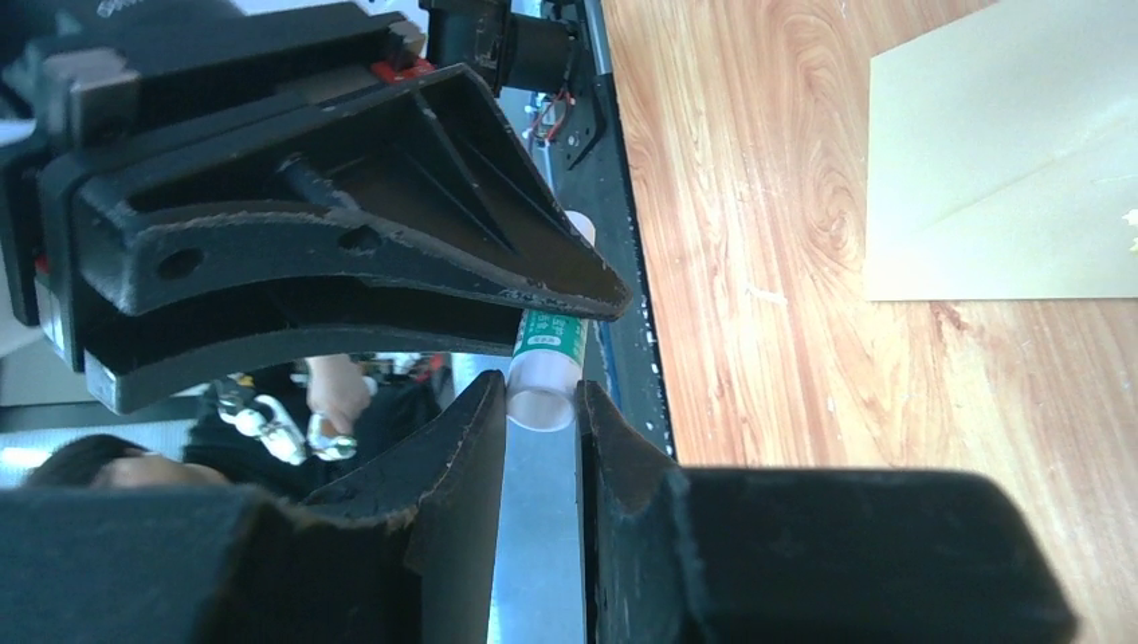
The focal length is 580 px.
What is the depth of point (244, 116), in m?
0.105
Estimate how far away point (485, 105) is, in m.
0.156
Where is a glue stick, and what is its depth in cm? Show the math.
Pixel: (542, 376)
Endpoints: (535, 429), (554, 314)
Size in the image = √((554 − 535)² + (429 − 314)²) = 117 px
Actual size ≈ 3.1 cm
Distance = focal length × actual size ÷ size in the image = 580 × 3.1 ÷ 117 = 15.4 cm
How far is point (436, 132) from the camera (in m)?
0.140
